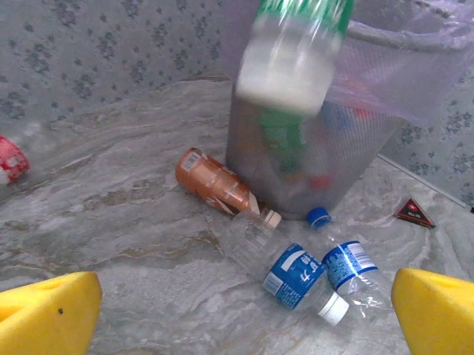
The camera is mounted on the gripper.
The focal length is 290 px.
(1) The lilac-lined bin at (370, 140) lands on which side, right or left, if the image is flipped side-to-side?
Solution: left
(2) Which way should the gripper move sideways to bump into the orange-brown bottle at (211, 182), right or left, from the camera's view?
Solution: left
